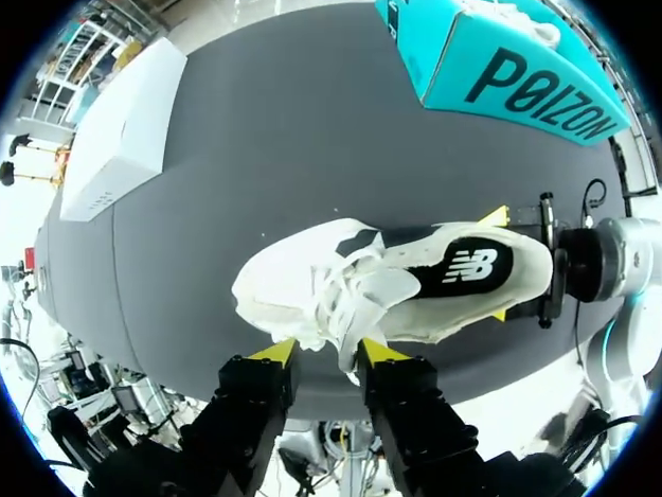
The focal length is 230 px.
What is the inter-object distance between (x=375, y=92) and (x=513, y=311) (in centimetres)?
29.8

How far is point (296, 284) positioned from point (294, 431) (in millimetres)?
939

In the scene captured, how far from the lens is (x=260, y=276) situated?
19.1 cm

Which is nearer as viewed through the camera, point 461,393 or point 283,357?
point 283,357

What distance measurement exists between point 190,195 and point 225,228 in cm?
8.2

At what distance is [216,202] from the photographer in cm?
25.7

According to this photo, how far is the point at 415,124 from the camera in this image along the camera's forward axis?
224 millimetres

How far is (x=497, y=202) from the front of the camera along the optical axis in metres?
0.214

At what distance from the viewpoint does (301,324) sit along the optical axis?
0.163 meters

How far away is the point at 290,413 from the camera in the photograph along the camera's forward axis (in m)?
0.255

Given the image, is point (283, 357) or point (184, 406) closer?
point (283, 357)

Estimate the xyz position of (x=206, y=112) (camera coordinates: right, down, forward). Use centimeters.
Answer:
(-19.1, -21.0, 25.8)

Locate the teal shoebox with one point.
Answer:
[510,74]

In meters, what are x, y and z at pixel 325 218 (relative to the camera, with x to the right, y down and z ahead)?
(-0.006, -0.032, 0.240)

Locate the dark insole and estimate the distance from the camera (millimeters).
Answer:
(467, 268), 186 millimeters

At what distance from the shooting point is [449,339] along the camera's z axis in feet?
0.744

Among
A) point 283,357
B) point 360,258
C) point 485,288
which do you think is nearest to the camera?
point 283,357

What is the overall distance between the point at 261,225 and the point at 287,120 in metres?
0.136

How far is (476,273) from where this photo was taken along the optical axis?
0.605 ft
